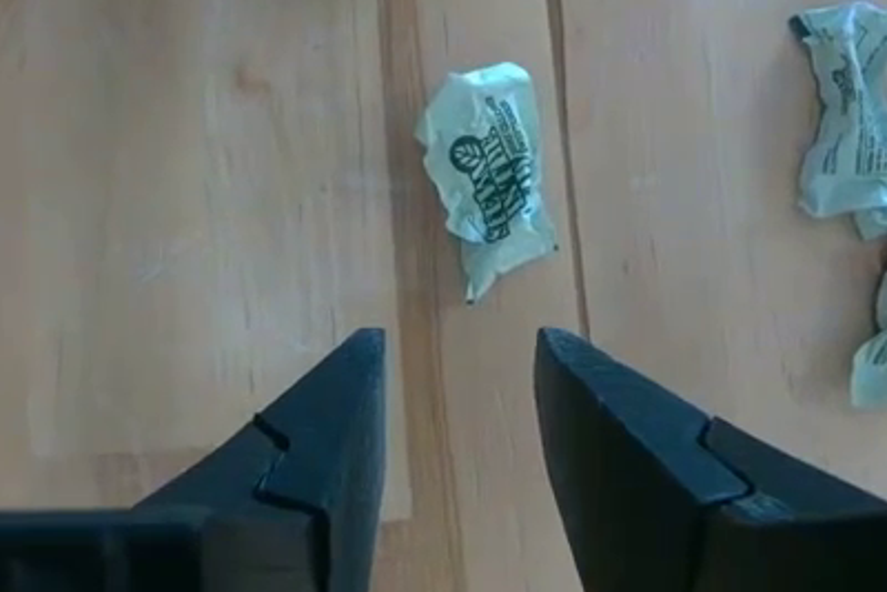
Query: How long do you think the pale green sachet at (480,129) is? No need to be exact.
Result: 46 millimetres
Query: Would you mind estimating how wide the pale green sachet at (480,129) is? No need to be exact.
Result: 25 millimetres
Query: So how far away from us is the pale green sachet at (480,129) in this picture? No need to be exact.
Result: 167 millimetres
